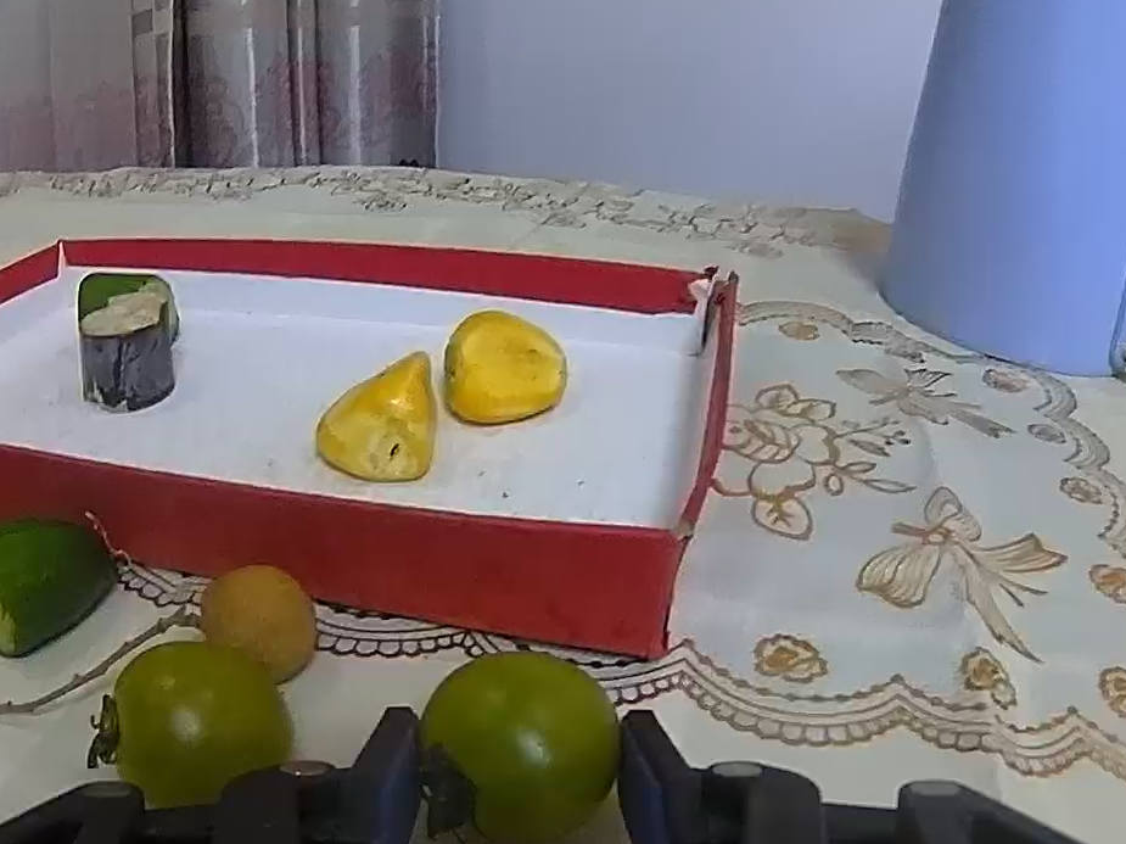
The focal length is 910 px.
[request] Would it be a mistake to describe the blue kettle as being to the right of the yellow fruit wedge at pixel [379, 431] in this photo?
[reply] no
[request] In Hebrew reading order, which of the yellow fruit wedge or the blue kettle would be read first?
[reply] the blue kettle
